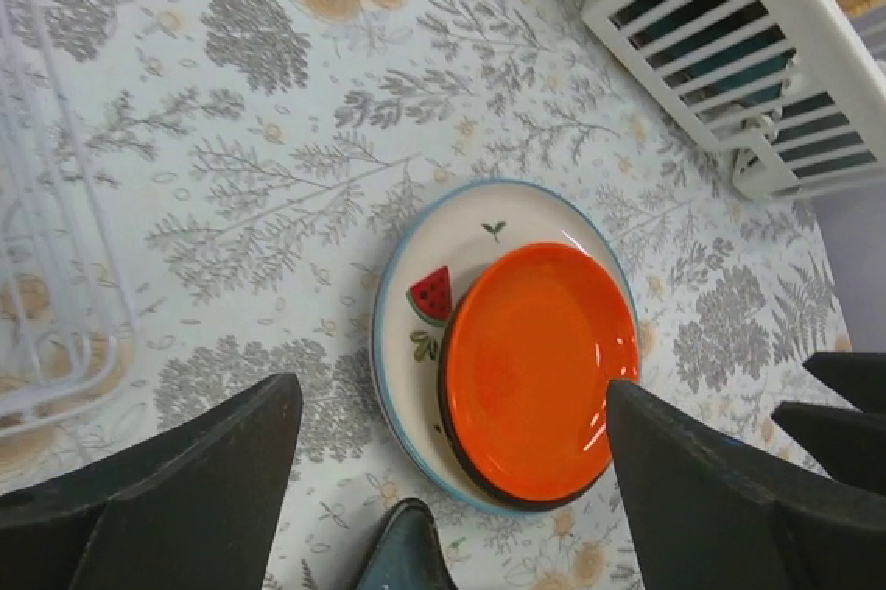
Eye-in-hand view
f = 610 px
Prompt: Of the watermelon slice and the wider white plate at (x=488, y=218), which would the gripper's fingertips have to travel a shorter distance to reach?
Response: watermelon slice

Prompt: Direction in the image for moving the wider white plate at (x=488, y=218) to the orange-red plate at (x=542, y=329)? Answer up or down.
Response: down

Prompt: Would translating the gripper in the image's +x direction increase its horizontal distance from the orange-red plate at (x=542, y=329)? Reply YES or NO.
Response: NO.

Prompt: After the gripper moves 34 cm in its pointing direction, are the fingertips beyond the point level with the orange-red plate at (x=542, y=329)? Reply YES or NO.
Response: YES.

